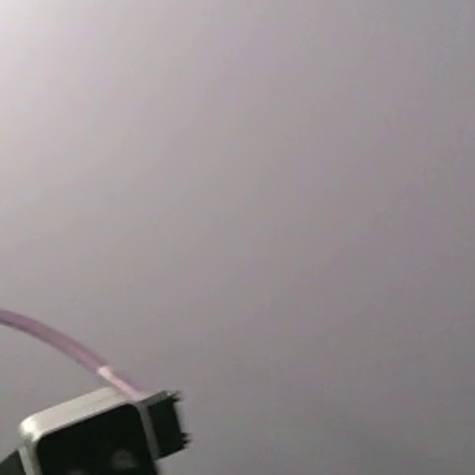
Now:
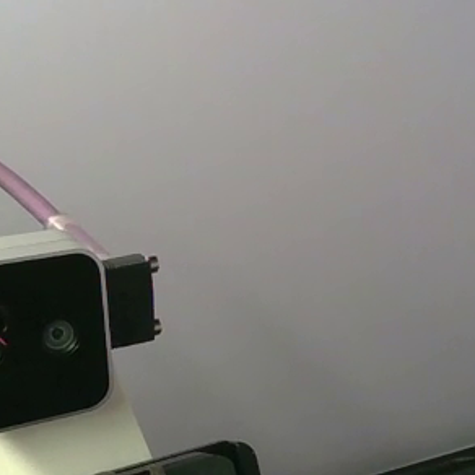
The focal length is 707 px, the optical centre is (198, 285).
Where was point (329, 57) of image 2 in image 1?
[341, 169]
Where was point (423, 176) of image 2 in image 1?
[452, 254]
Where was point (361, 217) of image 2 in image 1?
[402, 300]
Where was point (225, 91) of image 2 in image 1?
[256, 214]
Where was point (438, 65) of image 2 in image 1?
[442, 157]
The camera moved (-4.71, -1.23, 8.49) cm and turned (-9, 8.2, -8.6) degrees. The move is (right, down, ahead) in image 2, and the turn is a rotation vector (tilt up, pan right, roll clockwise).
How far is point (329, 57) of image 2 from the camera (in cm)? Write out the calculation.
In image 1: (341, 169)
Lens distortion: small
Corrected for the turn = (341, 169) rotated by (9, -8.2, 8.6) degrees = (266, 71)
Shift in x = 266 - 329 = -63 px
Pixels from centre = 266 - 198 = 68 px
Depth = (focal length * move right - pixels from centre * move ahead) / shift = (707 * (-4.71) - 68 * 8.49) / (-63) = (-3329.97 - 577.32) / (-63) = -3907.29 / (-63) = 62.0 cm
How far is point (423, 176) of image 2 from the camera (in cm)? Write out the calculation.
In image 1: (452, 254)
Lens distortion: small
Corrected for the turn = (452, 254) rotated by (9, -8.2, 8.6) degrees = (356, 175)
Shift in x = 356 - 423 = -67 px
Pixels from centre = 356 - 198 = 158 px
Depth = (focal length * move right - pixels from centre * move ahead) / shift = (707 * (-4.71) - 158 * 8.49) / (-67) = (-3329.97 - 1341.42) / (-67) = -4671.39 / (-67) = 69.7 cm
